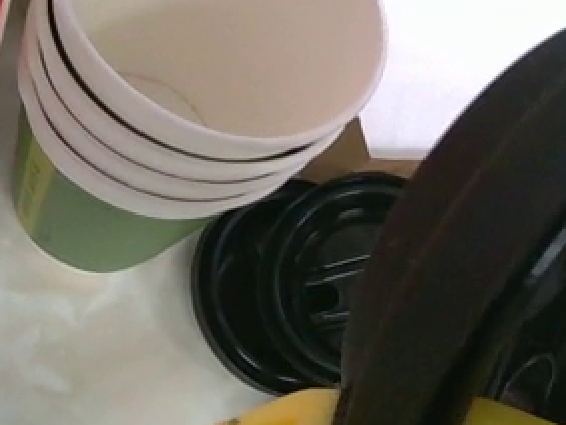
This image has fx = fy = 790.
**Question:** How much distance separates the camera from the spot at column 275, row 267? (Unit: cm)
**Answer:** The spot at column 275, row 267 sits about 32.1 centimeters away.

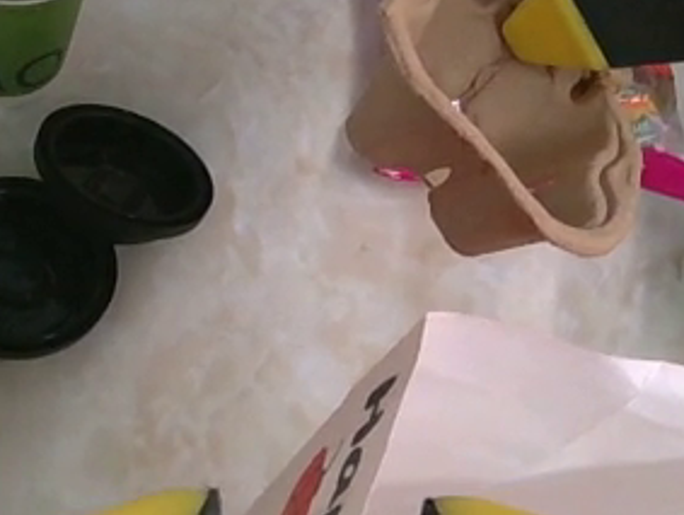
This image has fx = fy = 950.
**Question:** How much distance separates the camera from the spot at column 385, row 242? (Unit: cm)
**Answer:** The spot at column 385, row 242 sits about 52.3 centimeters away.

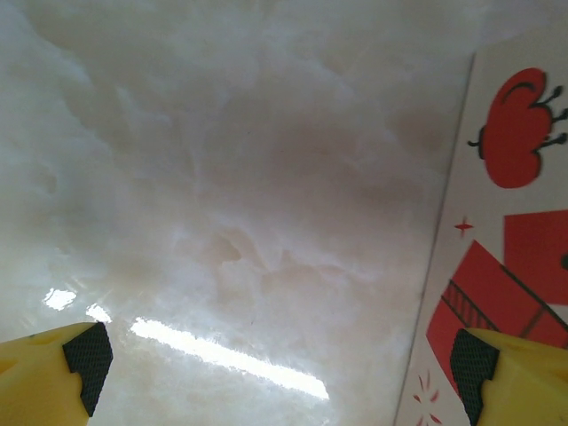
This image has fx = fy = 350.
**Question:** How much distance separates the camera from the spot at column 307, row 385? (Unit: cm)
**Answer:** The spot at column 307, row 385 sits about 14.9 centimeters away.

